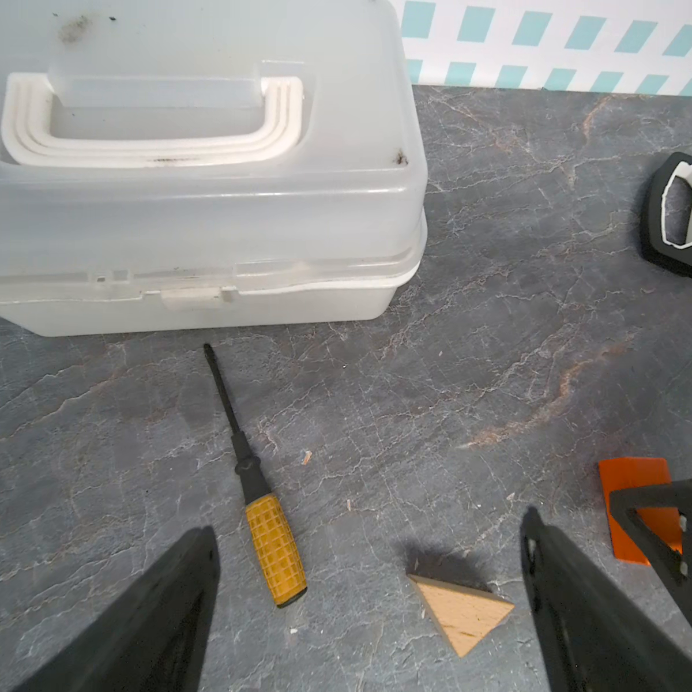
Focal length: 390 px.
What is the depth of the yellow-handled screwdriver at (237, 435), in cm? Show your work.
Real size ≈ 16.2 cm
Edges: (207, 344), (293, 602)
Size in the image = sqrt((293 - 207)^2 + (602 - 344)^2) = 272 px
Depth = focal length * real size / size in the image = 390 * 16.2 / 272 = 23.2 cm
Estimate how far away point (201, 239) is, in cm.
18.6
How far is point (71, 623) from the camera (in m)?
0.213
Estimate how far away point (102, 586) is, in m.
0.220
